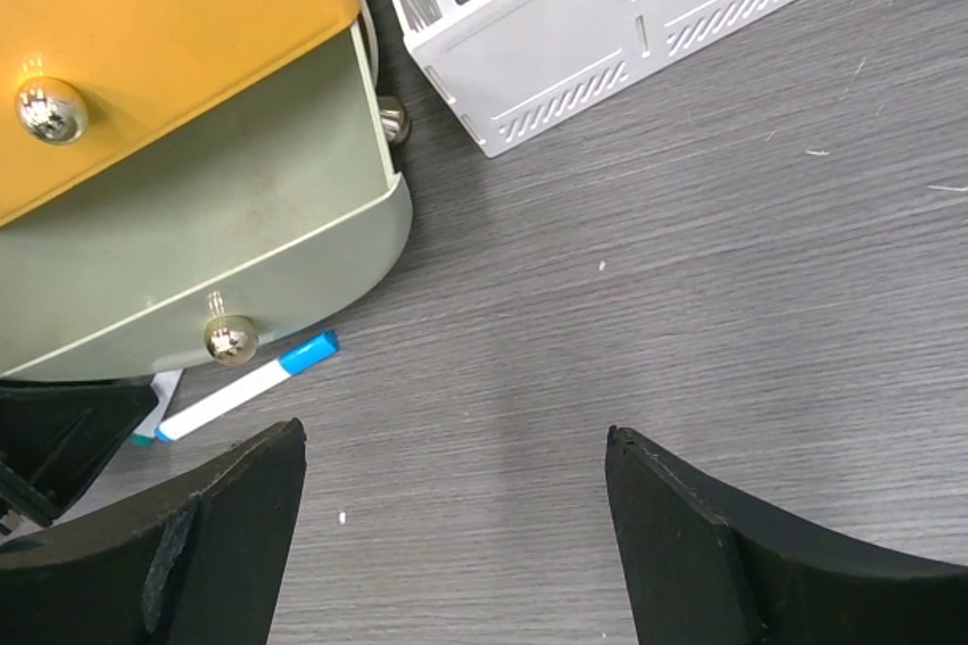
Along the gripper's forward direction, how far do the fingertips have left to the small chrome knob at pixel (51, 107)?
Roughly 0.127 m
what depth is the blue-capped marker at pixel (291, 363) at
Roughly 0.321 m
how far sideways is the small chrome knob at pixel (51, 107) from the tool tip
Left by 0.142 m
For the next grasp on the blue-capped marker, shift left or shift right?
Left
